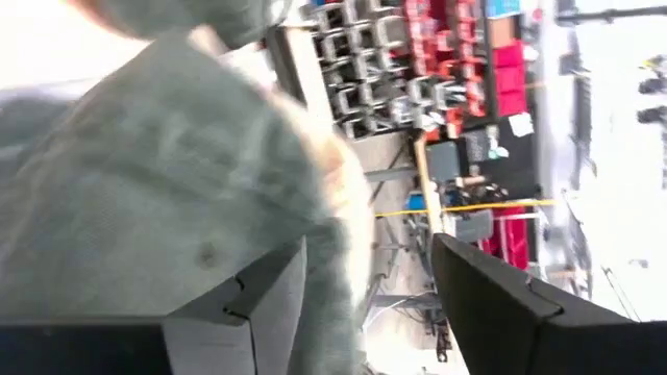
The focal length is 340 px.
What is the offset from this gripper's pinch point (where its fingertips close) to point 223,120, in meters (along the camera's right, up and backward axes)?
(-0.050, 0.043, -0.009)

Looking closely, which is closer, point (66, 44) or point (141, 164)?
point (141, 164)

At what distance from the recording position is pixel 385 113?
7.042 feet

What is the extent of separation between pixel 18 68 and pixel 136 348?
1.028 ft

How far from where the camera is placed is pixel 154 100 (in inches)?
4.09

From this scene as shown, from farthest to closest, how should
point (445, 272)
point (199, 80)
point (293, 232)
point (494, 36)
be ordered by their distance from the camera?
point (494, 36) > point (293, 232) > point (199, 80) > point (445, 272)

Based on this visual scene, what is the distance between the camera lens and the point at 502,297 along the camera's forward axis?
0.07m

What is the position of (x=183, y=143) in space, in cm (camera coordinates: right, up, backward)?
(-4.8, 1.5, -10.7)

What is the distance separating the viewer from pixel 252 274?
0.07 meters

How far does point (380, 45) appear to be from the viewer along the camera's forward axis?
1.94 metres

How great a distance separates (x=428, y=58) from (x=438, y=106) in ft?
0.92

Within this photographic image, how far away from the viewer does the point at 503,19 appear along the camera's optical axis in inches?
67.66

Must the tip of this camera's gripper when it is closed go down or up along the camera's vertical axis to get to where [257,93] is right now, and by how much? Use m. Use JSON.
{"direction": "up", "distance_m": 0.057}

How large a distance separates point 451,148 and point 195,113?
2.00 metres

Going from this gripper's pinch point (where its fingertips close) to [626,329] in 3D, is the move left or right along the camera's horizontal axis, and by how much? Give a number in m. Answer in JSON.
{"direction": "right", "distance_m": 0.026}

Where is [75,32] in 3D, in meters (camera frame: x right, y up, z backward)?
(-0.218, 0.132, -0.280)

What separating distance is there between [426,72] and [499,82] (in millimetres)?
399

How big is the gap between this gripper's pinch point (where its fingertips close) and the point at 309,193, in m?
0.04

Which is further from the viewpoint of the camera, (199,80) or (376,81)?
(376,81)

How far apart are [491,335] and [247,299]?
52 mm

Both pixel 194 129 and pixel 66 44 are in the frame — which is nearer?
pixel 194 129

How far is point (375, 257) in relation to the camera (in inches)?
129.73

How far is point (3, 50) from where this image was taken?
237mm

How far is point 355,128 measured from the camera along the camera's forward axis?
2248 mm

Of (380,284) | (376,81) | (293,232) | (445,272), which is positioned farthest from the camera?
(380,284)

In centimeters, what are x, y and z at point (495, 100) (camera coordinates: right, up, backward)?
(90.2, 50.3, -187.9)
